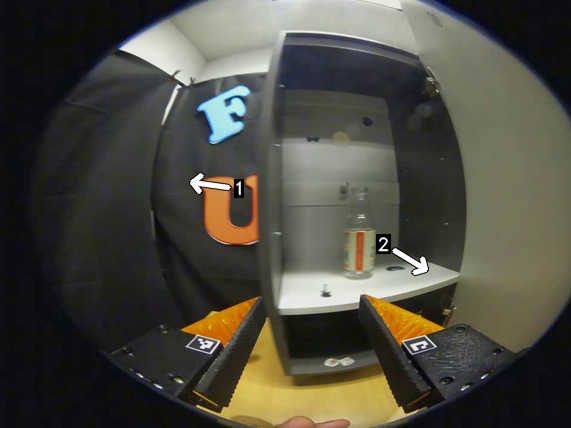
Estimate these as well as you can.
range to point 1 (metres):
0.686
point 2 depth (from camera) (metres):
0.290
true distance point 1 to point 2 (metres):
0.807
